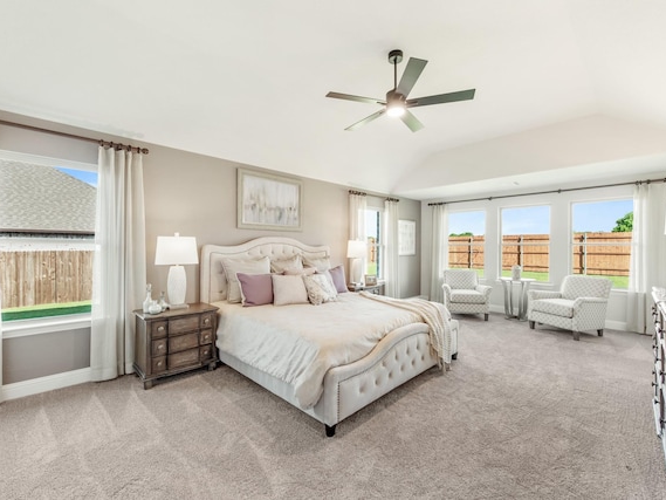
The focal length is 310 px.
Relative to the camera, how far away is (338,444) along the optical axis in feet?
7.00

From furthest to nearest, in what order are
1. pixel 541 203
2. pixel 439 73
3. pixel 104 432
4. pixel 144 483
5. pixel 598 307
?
pixel 541 203 → pixel 598 307 → pixel 439 73 → pixel 104 432 → pixel 144 483

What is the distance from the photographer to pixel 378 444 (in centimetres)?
213

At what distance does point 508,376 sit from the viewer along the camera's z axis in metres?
3.23

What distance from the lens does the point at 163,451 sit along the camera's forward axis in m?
2.07

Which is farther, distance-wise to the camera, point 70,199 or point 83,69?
point 70,199

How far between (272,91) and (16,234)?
9.05ft

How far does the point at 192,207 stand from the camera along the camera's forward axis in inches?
151

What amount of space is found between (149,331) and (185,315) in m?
0.34

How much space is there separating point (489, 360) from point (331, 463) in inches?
100

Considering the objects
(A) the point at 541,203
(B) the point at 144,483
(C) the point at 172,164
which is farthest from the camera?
(A) the point at 541,203

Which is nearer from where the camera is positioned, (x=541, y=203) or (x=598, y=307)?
(x=598, y=307)

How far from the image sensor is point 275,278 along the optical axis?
12.2 ft

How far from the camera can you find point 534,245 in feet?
19.8

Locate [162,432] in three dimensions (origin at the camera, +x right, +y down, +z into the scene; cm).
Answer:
(-125, 134, 227)

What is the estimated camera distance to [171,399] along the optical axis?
9.02ft

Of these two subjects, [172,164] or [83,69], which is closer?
[83,69]

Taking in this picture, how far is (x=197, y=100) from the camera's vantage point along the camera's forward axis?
3.19 meters

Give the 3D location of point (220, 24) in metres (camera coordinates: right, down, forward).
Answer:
(-0.85, -1.72, 2.35)

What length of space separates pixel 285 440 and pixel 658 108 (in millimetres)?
4784

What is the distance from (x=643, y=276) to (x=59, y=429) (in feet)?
24.0

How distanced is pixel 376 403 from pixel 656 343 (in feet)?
7.99

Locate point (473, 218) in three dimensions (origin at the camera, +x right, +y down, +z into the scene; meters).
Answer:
(3.10, -0.70, 6.85)
